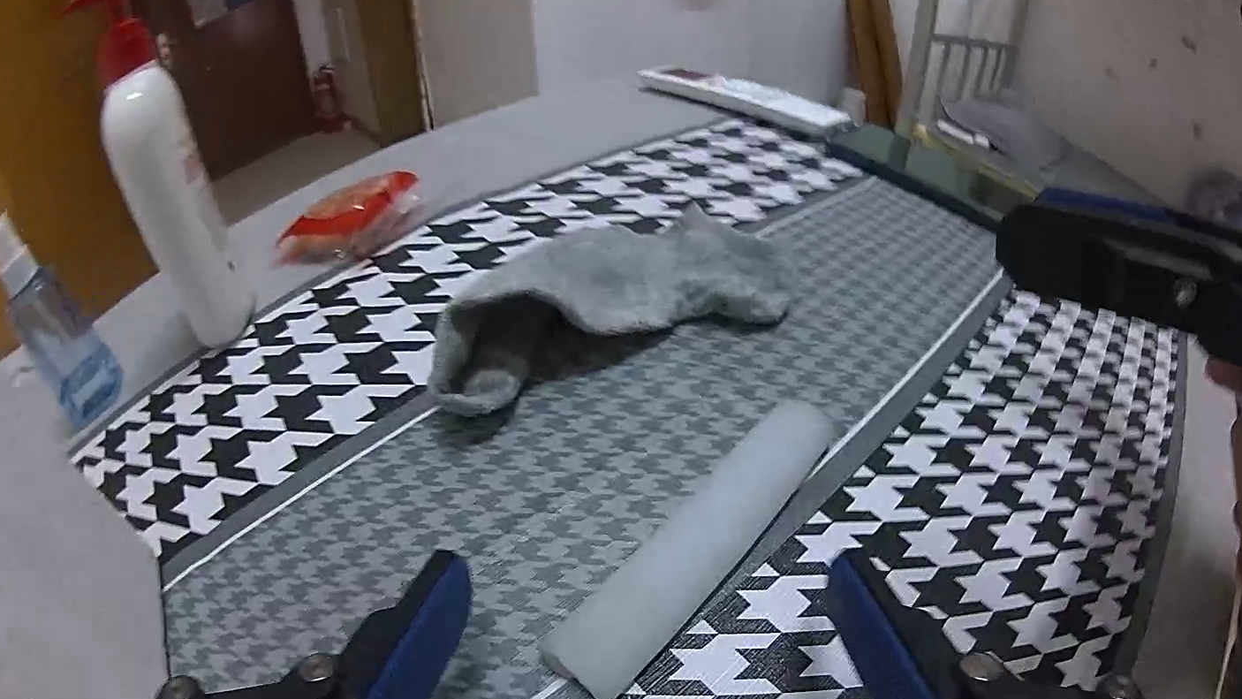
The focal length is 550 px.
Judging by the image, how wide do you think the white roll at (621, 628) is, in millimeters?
Something like 22 millimeters.
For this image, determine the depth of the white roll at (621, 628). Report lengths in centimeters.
Around 12.3 centimeters.
